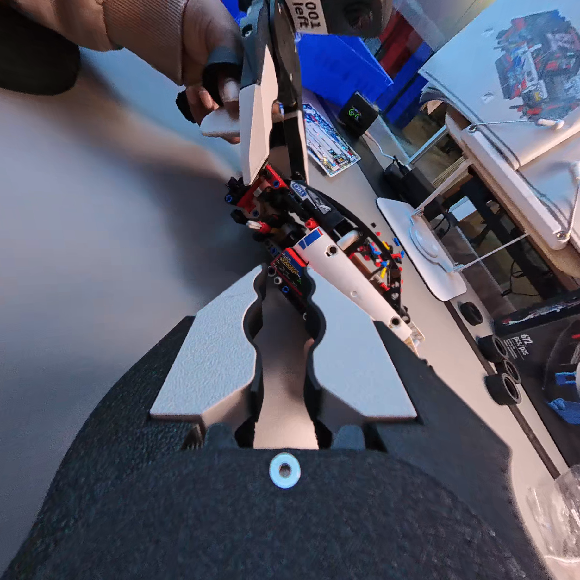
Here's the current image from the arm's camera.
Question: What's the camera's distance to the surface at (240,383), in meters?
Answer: 0.07

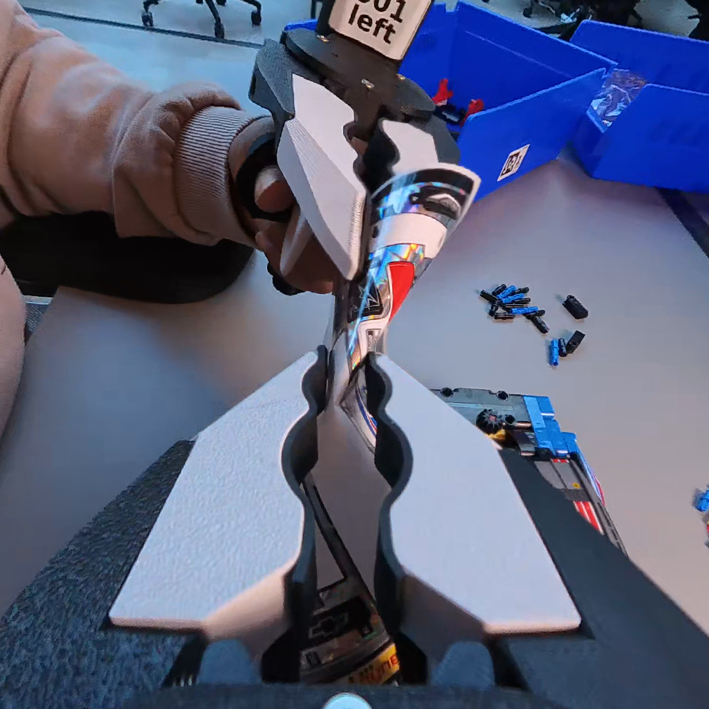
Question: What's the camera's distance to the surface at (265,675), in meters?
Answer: 0.19

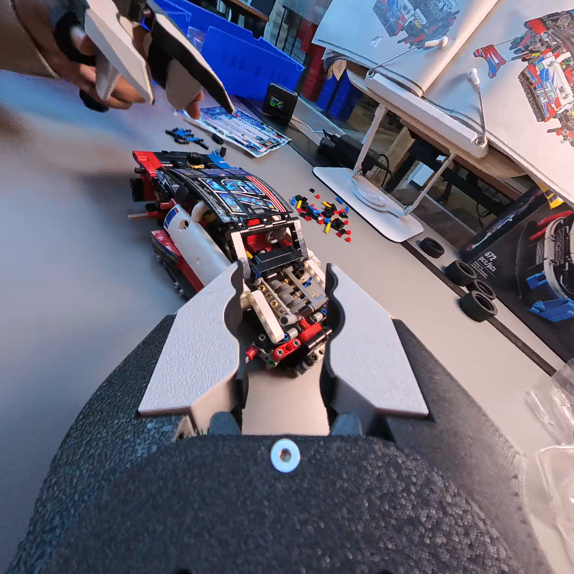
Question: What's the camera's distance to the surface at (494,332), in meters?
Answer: 0.35

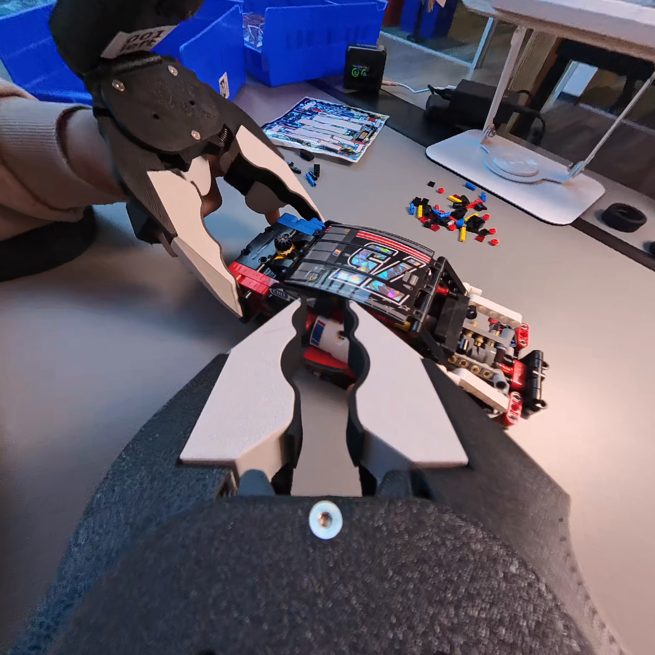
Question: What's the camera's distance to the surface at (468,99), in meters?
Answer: 0.45

